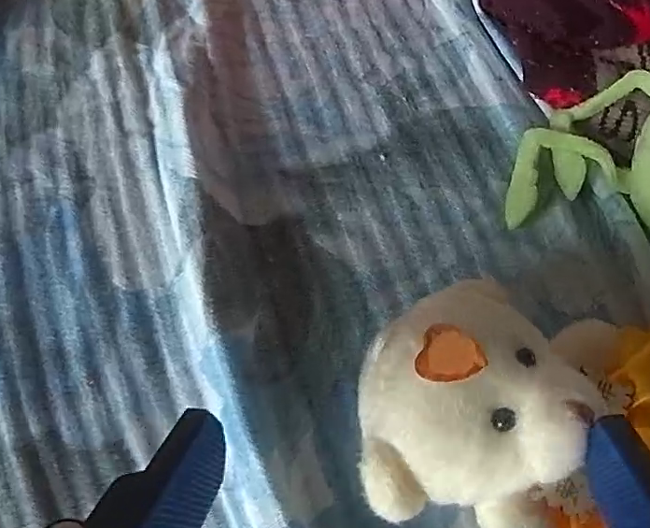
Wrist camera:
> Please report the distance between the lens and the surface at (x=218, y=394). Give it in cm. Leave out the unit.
14.1
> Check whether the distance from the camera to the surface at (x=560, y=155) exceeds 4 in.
yes
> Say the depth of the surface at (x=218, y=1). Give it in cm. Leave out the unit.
20.3
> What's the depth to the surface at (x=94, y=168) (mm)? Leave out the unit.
170
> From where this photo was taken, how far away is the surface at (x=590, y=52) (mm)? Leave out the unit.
176
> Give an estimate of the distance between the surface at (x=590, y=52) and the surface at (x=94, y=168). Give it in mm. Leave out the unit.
170
